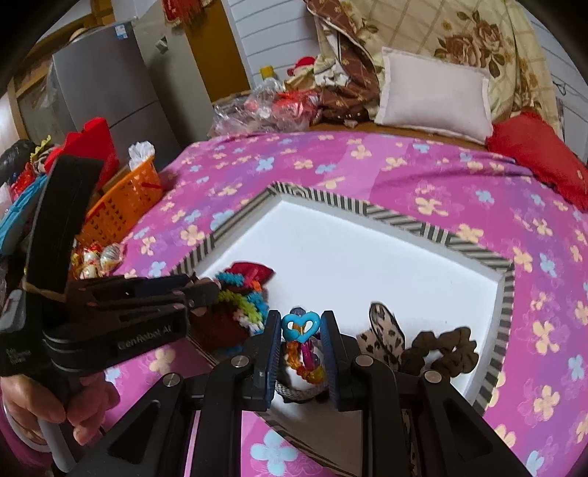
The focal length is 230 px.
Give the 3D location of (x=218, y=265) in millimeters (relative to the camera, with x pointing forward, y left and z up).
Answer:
(282, 100, -6)

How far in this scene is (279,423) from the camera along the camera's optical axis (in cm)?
14.9

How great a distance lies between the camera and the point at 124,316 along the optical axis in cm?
8.7

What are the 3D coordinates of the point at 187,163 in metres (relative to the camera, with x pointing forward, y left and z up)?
(0.594, 0.333, 0.299)

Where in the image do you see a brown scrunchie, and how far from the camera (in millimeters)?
[445,352], 135 millimeters

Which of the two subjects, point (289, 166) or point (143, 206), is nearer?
point (289, 166)

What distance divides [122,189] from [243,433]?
1.797 ft

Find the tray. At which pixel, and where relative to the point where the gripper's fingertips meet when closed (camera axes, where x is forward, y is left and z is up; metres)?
(404, 220), offset (0.089, -0.114, 0.079)

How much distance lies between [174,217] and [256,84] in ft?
3.168

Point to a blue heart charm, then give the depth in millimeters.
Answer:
(300, 325), 122 millimeters

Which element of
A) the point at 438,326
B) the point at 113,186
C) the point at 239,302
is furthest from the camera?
the point at 113,186

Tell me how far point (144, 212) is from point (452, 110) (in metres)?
0.929

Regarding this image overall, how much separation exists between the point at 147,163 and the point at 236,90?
0.888m

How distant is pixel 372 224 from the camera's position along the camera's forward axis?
0.253 meters

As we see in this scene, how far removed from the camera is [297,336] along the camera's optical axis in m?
0.120

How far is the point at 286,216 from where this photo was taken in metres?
0.315

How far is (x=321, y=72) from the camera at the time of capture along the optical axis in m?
0.635

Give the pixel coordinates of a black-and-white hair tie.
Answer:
(301, 393)

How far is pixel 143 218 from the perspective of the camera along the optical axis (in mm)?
470

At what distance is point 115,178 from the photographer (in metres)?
0.387

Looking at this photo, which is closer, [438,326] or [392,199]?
[438,326]

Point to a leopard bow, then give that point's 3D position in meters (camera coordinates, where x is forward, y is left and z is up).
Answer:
(386, 330), at (0.137, -0.060, -0.046)

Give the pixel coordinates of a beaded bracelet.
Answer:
[305, 363]
